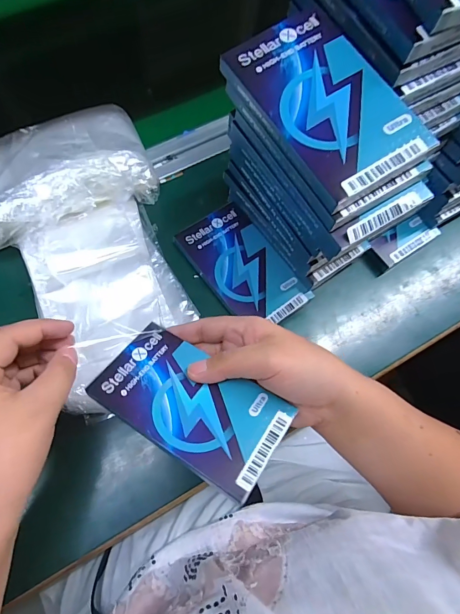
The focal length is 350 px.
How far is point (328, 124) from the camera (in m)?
0.221
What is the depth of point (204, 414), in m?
0.249
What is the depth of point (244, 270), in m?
0.350
